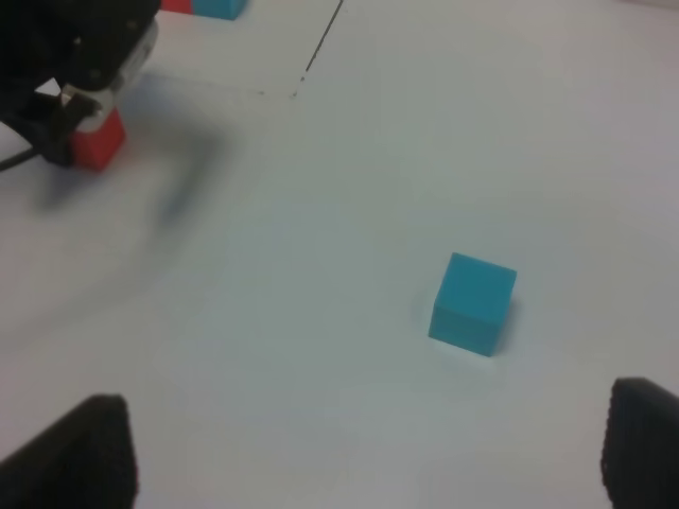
the cyan cube at pixel 474,294 lateral position vs fingertips: 0.088 metres to the right
the cyan cube at pixel 474,294 depth (from camera): 0.402 metres
